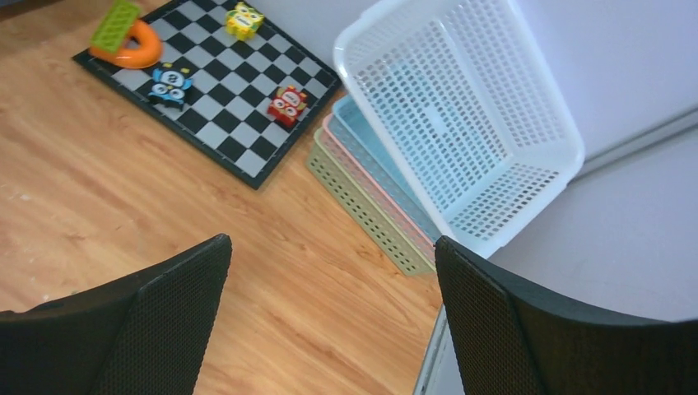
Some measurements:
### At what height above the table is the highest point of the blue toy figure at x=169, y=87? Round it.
0.04 meters.

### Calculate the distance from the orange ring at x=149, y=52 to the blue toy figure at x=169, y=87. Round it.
0.07 meters.

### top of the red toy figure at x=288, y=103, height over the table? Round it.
0.04 meters.

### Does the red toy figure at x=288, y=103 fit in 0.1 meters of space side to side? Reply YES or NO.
YES.

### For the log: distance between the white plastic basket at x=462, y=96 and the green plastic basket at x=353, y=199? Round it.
0.24 meters.

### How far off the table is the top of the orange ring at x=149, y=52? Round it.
0.04 meters.

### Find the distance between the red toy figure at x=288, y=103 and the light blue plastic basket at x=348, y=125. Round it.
0.15 meters.

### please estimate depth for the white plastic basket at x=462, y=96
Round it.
0.56 meters.

